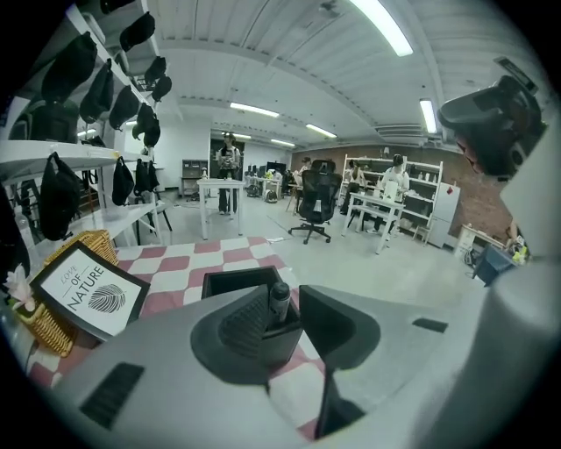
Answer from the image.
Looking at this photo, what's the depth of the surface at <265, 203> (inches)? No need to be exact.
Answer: around 154in
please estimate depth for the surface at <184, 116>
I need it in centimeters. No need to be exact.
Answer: around 297cm
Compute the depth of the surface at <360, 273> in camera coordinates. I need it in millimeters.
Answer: around 1303mm
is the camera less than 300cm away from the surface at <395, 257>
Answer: yes
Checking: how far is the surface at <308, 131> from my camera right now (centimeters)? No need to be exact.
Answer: around 436cm
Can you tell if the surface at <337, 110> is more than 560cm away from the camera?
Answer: no
